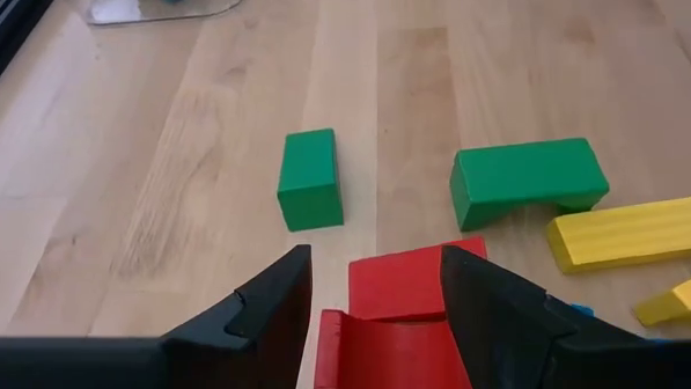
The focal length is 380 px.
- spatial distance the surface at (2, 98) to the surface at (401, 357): 13.3 inches
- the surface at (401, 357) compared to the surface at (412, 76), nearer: the surface at (401, 357)
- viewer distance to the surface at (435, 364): 5.7 inches
